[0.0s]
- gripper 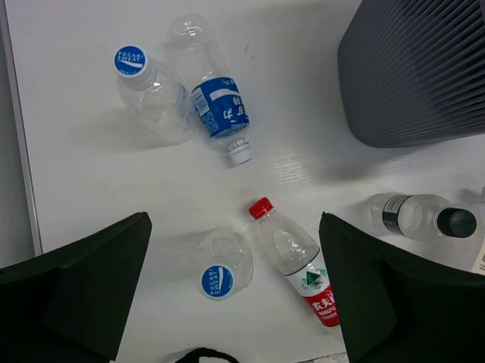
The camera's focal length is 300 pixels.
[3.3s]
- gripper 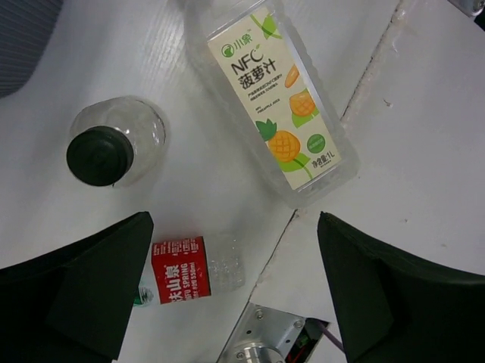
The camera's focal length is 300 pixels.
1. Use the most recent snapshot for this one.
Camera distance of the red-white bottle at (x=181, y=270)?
11.2 in.
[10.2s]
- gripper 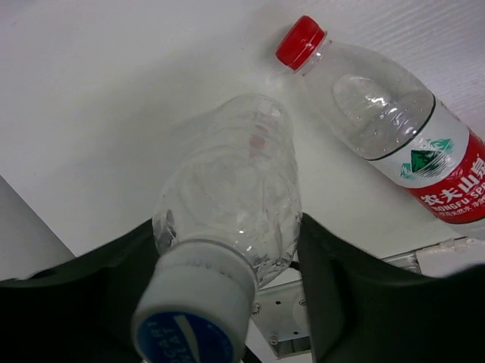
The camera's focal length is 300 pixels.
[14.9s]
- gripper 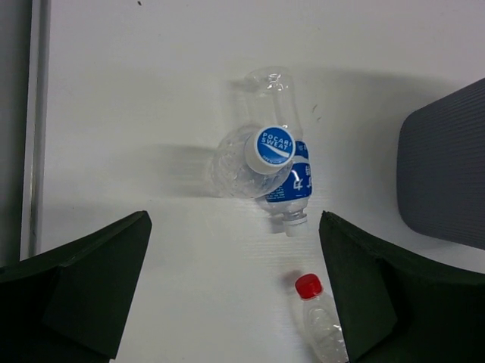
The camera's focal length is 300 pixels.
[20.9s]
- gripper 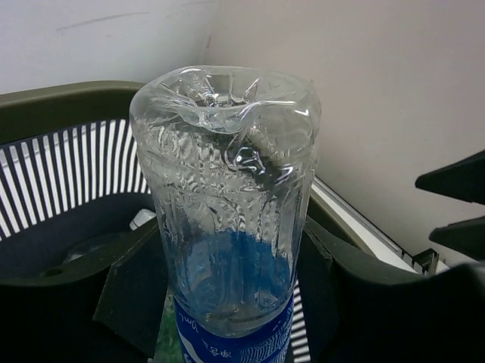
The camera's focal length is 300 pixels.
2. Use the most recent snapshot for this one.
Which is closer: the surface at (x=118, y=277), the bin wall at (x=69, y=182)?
The surface at (x=118, y=277).
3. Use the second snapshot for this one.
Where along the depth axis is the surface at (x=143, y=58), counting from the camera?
11.0 in.
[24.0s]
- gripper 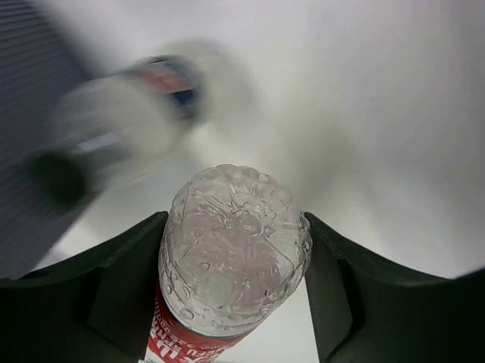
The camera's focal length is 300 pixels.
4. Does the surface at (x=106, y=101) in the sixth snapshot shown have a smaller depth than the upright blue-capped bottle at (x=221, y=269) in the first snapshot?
Yes.
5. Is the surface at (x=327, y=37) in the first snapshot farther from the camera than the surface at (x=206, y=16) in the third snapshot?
Yes.
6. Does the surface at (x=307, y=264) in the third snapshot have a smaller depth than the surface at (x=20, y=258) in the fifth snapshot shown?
Yes.
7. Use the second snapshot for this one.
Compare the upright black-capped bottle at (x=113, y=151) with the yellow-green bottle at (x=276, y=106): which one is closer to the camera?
The upright black-capped bottle.
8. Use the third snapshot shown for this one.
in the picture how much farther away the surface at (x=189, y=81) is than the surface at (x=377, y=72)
1.8 in.
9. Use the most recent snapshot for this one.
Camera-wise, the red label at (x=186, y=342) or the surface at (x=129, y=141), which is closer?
The red label at (x=186, y=342).
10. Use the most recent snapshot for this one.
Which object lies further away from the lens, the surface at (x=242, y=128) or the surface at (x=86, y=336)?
The surface at (x=242, y=128).
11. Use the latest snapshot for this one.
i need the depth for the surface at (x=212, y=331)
4.5 in.
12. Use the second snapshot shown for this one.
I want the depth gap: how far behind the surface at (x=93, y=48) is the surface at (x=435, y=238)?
5.6 in.
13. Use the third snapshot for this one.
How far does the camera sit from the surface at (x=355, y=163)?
10.6 in.
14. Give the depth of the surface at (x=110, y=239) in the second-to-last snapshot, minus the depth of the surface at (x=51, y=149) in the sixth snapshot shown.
5.0 in.
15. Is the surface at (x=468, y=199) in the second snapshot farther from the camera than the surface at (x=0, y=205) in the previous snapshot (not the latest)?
Yes.
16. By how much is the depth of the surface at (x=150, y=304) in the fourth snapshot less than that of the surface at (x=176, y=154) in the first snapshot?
2.9 in.
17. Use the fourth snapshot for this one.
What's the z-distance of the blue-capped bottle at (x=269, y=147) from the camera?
7.6 in.
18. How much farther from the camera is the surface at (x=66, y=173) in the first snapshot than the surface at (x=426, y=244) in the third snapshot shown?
5.4 in.
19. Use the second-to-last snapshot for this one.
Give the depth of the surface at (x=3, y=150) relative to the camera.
5.9 in.
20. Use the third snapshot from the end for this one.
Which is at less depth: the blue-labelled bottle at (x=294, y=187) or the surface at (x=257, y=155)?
The surface at (x=257, y=155).
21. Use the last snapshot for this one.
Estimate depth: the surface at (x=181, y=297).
4.3 in.
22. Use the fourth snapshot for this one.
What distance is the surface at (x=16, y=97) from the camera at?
15.2 in.
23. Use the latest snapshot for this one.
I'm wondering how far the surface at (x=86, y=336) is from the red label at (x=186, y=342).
2.5 in.
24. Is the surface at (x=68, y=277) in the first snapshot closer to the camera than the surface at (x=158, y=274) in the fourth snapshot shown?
Yes.
